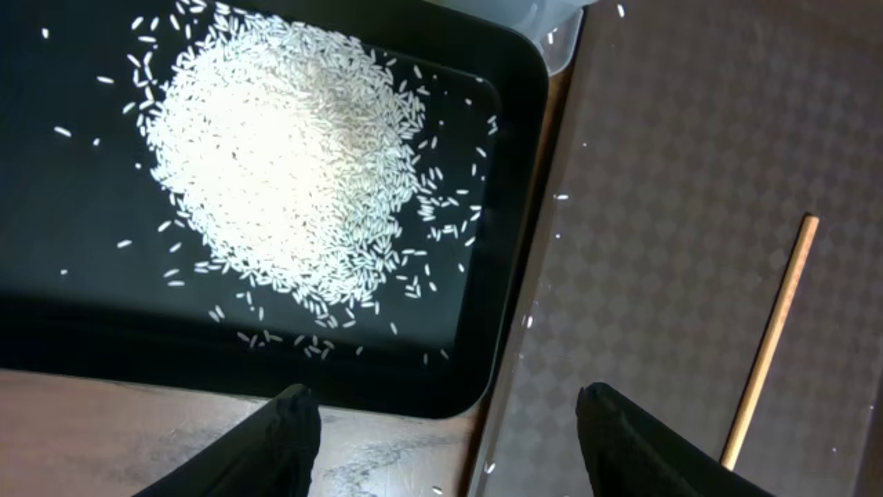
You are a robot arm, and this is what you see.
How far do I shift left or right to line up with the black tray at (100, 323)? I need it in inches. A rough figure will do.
Looks like 7 in left.
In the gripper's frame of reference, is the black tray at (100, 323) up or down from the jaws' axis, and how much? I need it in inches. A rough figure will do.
It's 2 in down.
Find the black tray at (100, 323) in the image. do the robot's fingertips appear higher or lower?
The robot's fingertips are lower in the image.
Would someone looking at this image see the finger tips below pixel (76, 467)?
No.
